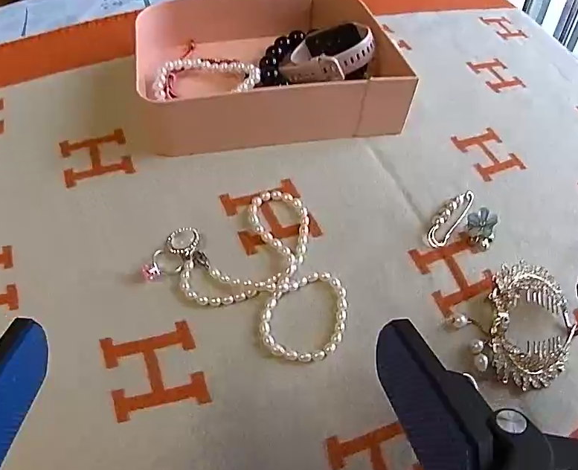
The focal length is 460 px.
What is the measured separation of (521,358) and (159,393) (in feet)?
0.631

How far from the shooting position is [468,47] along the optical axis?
0.394 meters

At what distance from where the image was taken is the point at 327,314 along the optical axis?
0.234m

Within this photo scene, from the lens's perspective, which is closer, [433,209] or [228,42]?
[433,209]

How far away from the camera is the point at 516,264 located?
246 millimetres

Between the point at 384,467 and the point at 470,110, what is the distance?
0.270 m

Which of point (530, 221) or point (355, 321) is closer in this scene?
point (355, 321)

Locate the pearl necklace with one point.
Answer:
(280, 282)

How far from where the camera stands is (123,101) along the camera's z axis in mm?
309

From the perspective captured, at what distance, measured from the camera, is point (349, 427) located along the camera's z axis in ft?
0.667

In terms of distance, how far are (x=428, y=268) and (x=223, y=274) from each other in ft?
0.380

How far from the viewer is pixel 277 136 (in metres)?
0.290

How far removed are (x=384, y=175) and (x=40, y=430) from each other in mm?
248

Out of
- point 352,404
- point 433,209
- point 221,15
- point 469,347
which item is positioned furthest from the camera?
point 221,15

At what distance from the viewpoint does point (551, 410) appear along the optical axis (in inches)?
8.35

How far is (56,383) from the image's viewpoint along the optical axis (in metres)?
0.196

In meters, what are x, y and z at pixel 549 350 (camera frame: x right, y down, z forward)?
(0.154, 0.068, 0.230)

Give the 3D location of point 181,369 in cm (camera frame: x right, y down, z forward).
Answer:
(-5.0, 6.5, 21.0)
